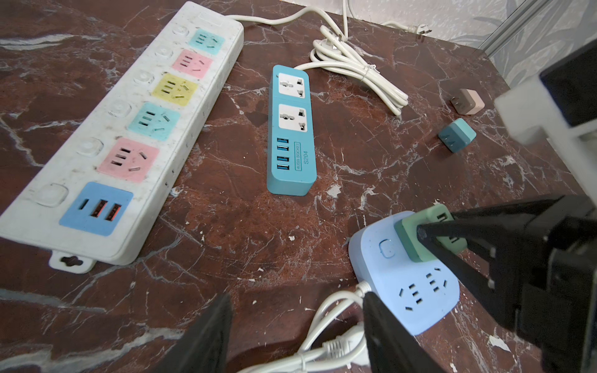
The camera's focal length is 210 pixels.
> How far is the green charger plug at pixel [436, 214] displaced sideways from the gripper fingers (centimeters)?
right: 12.5 centimeters
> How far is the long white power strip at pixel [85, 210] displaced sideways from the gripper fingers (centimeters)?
left: 15.5 centimeters
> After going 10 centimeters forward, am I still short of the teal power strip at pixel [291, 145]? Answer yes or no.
yes
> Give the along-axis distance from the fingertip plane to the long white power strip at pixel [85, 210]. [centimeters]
7.1 centimeters
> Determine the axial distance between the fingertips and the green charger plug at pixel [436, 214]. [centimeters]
9.2 centimeters
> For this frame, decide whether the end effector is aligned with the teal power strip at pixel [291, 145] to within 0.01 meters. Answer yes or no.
no
